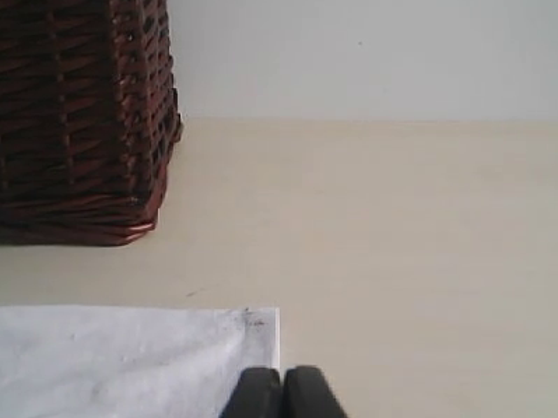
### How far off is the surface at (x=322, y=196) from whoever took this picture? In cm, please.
57.1 cm

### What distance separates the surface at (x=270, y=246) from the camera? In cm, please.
50.3 cm

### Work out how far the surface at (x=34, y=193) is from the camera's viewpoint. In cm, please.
49.3 cm

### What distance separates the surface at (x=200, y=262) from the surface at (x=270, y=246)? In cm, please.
5.3 cm

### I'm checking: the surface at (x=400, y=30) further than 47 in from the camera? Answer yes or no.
no

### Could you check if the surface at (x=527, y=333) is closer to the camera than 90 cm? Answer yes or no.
yes

